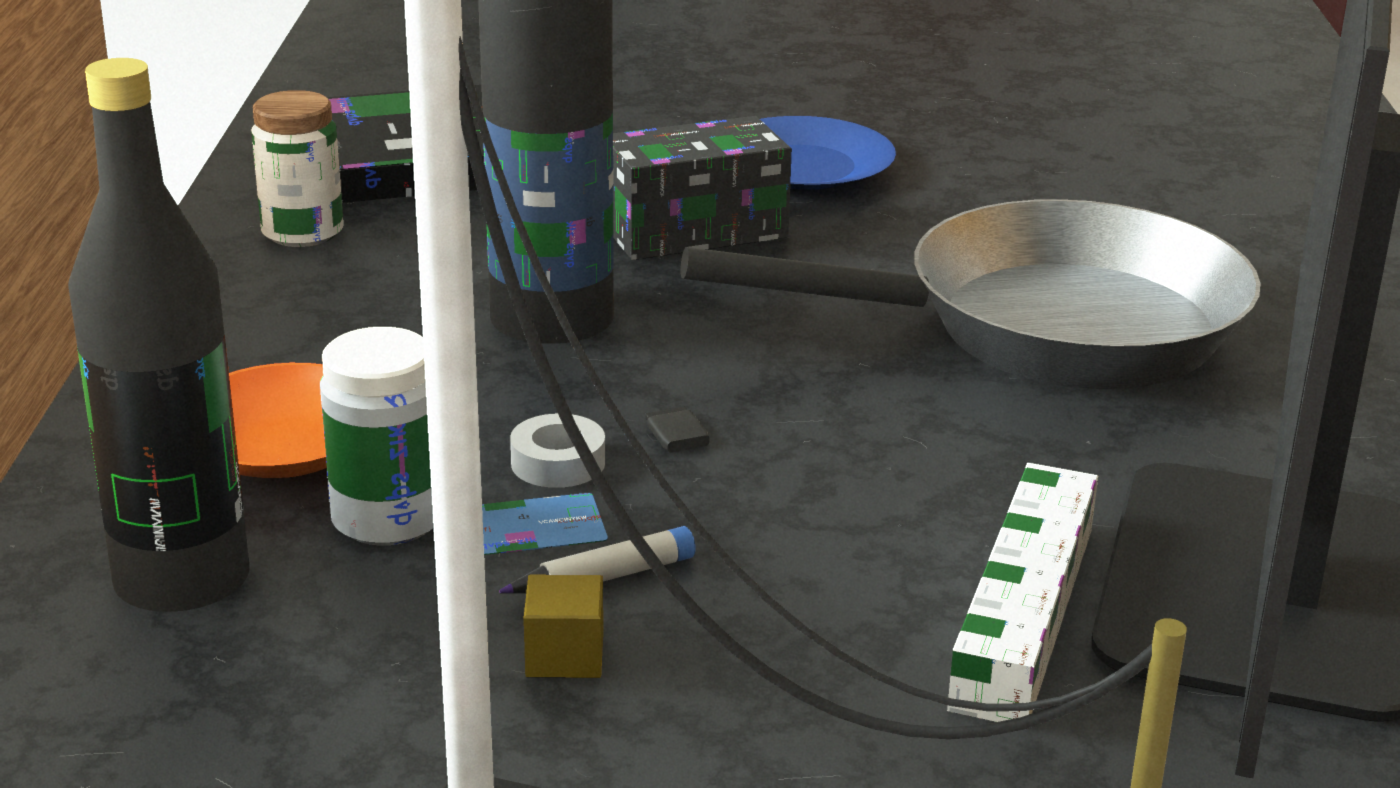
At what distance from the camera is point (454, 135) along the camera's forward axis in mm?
774

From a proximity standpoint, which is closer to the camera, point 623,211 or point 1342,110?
point 1342,110

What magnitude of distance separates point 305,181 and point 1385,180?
2.667 feet

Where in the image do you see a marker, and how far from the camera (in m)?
(615,559), 1.144 m

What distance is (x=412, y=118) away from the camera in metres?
0.774

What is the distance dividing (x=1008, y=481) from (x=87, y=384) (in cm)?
55.0

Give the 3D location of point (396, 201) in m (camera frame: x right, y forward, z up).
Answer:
(-0.242, 1.619, 0.154)

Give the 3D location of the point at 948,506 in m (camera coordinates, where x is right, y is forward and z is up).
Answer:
(0.150, 1.229, -0.068)

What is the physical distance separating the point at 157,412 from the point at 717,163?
574 millimetres

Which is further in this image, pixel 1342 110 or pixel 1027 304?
pixel 1027 304

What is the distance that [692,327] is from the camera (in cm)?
143.3

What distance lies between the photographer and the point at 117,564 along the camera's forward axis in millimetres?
1117

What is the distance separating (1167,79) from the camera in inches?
74.71

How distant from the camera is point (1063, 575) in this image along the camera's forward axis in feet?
3.587

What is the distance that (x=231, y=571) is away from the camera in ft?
3.709

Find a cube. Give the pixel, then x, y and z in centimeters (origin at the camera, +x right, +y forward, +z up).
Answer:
[563, 626], at (-7.1, 105.5, -12.1)

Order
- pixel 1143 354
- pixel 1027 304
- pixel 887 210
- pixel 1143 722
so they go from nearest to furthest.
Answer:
pixel 1143 722
pixel 1143 354
pixel 1027 304
pixel 887 210

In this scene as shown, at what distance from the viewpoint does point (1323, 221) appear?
928 mm

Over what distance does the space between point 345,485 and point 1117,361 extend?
1.686 ft
